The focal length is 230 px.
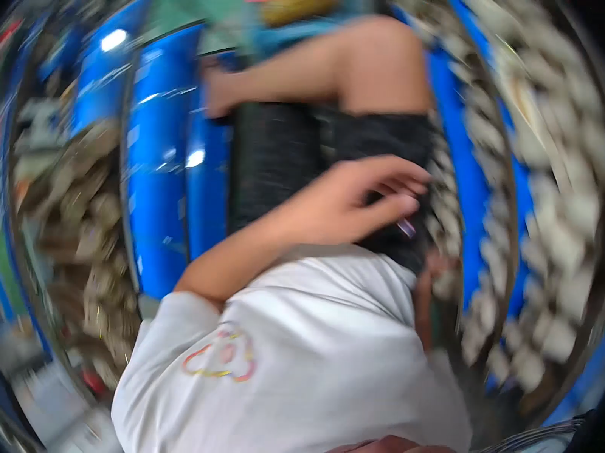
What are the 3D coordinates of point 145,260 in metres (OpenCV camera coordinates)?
(-0.701, 0.154, 0.855)

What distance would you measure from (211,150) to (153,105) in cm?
41.8

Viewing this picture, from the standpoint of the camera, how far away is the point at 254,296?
0.28m

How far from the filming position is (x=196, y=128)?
0.65 m

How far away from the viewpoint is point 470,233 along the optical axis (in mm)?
544

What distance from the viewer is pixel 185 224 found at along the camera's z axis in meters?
0.72

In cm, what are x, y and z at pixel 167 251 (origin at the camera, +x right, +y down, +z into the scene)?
(-57.0, 10.7, 85.8)

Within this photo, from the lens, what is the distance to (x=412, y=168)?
224mm

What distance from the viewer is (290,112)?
44.4cm

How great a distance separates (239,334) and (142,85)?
1.02 metres

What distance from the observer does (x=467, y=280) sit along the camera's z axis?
571mm

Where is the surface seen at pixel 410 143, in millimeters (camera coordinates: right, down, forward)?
(165, -126, 311)

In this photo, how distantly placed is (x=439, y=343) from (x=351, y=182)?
121.3cm

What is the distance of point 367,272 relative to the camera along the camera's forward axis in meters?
0.33

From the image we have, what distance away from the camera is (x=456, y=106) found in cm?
45.9
